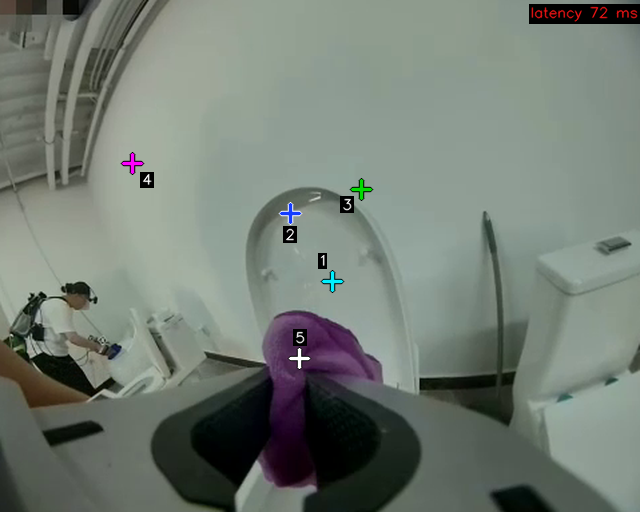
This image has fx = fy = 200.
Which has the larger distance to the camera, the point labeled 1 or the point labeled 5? Between the point labeled 1 and the point labeled 5, the one lying at greater depth is the point labeled 1.
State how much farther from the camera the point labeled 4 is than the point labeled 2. Compared with the point labeled 2, the point labeled 4 is farther from the lens by 0.607 m.
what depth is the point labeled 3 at The camera is separated from the point labeled 3 by 0.675 m.
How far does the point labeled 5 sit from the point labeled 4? The estimated distance from the point labeled 5 to the point labeled 4 is 1.881 m.
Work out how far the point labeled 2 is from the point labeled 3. Taking depth into account, the point labeled 2 and the point labeled 3 are 0.315 m apart.
